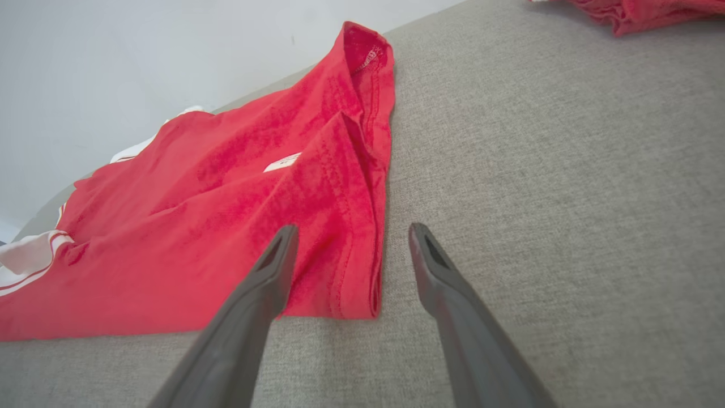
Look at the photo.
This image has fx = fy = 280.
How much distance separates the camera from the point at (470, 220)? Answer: around 0.124 m
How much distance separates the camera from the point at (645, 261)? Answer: around 0.094 m
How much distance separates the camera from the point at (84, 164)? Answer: around 0.621 m
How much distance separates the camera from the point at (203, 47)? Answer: around 0.465 m
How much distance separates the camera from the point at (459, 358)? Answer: around 0.067 m
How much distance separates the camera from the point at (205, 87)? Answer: around 0.516 m
